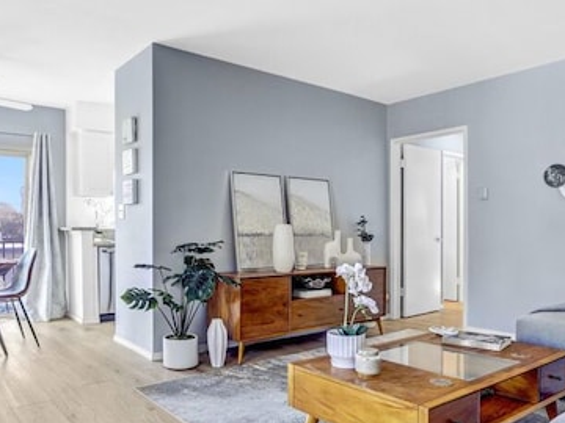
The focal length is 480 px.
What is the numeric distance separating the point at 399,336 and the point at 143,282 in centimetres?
204

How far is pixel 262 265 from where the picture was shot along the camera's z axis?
4349 mm

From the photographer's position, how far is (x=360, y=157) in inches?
215

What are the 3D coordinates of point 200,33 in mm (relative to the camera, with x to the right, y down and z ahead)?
(-634, -1335, 3606)

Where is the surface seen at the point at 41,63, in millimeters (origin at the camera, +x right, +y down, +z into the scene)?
(-2124, -1300, 4045)

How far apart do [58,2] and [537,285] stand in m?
4.51

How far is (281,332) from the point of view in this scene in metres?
3.96

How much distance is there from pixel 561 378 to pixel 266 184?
2.73 meters

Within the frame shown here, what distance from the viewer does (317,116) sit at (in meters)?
5.02

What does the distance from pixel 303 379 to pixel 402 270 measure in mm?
3815

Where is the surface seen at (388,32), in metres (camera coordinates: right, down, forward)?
(0.77, -1.33, 3.73)

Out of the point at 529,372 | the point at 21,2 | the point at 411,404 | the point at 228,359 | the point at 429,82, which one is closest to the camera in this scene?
the point at 411,404

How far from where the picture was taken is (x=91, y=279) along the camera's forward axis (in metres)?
5.02

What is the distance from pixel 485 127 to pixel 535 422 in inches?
120

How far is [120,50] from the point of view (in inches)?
152

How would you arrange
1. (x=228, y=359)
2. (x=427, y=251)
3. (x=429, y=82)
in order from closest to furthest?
(x=228, y=359) < (x=429, y=82) < (x=427, y=251)

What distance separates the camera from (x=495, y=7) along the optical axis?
3.38 meters

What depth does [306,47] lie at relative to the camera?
13.0 feet

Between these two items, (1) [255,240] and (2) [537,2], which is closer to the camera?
(2) [537,2]

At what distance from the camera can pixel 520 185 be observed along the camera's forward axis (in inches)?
184

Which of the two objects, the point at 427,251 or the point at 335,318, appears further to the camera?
the point at 427,251

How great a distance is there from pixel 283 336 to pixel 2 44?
10.7 feet

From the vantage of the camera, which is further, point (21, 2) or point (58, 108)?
point (58, 108)
